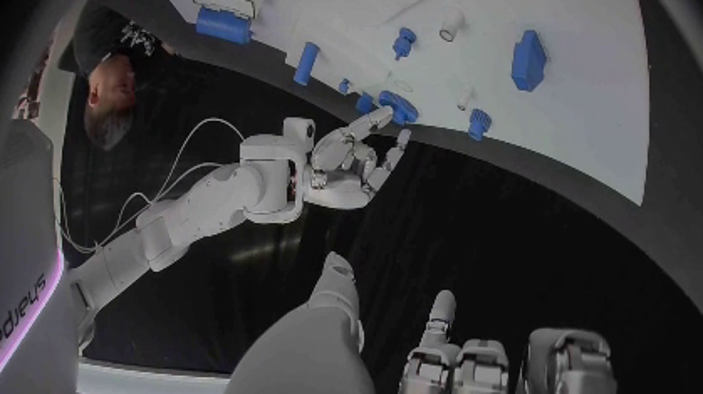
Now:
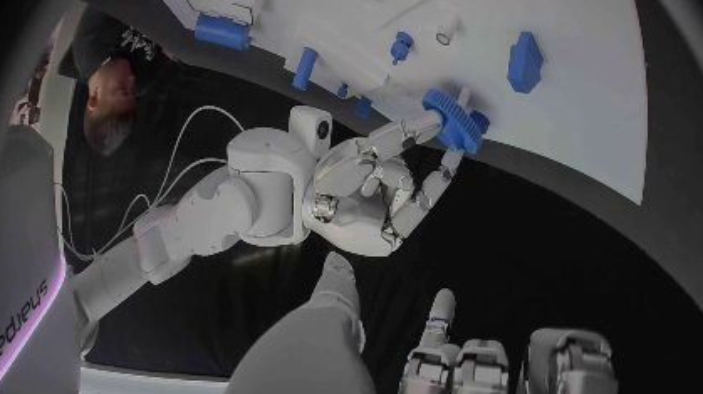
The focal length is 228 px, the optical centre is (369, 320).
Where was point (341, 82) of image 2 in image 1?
[342, 78]
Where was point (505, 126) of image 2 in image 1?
[508, 125]
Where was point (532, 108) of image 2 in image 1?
[534, 107]
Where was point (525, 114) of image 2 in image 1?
[528, 113]
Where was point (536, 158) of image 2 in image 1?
[537, 157]
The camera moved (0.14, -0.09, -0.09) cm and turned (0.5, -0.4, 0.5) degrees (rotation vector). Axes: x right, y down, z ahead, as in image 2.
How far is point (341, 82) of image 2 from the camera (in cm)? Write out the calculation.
Same point in image 1: (342, 78)
Lens distortion: too large to triangulate
Estimated depth ~ 24.2 cm
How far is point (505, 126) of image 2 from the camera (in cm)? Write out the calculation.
Same point in image 1: (508, 125)
Lens distortion: too large to triangulate
Estimated depth ~ 17.1 cm
